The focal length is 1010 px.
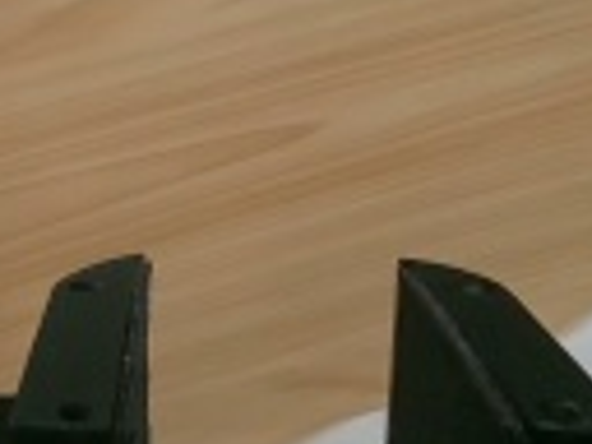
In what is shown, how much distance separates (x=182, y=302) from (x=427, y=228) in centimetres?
5.0

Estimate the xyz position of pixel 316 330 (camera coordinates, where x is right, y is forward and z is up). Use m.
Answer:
(0.003, 0.185, -0.020)

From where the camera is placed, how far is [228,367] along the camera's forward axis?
0.181 m

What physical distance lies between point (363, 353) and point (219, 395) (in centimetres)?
2.7

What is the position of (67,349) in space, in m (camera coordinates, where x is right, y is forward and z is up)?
(-0.020, 0.084, -0.011)

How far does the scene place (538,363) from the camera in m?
0.085

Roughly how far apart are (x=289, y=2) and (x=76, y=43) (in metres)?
0.052

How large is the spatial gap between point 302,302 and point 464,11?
8.9 cm

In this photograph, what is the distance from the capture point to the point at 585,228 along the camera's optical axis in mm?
197

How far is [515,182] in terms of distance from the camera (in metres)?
0.205

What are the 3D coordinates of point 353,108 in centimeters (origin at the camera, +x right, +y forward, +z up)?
(1.2, 22.1, 2.4)

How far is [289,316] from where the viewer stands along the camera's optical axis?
0.187 m

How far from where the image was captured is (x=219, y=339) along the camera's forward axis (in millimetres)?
184

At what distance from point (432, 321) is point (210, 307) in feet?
0.325

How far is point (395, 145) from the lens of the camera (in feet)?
0.701

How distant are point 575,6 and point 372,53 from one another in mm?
47

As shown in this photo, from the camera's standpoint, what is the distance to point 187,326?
0.613 ft

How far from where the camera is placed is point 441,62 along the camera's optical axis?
9.00 inches
